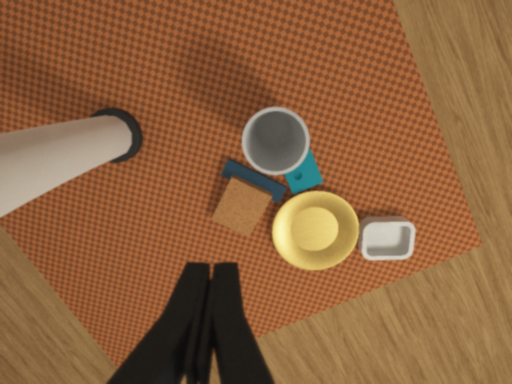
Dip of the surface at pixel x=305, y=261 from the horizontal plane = 17 deg
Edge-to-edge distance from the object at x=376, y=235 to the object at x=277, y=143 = 7 inches
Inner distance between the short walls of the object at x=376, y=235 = 3 inches
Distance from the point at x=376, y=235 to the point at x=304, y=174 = 7 inches
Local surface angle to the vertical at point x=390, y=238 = 90 deg
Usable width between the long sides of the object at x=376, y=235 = 2 inches
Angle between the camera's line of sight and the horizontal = 72 deg
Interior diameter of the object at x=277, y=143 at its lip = 3 inches
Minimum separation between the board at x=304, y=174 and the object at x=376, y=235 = 4 inches
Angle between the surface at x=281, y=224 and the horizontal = 18 deg
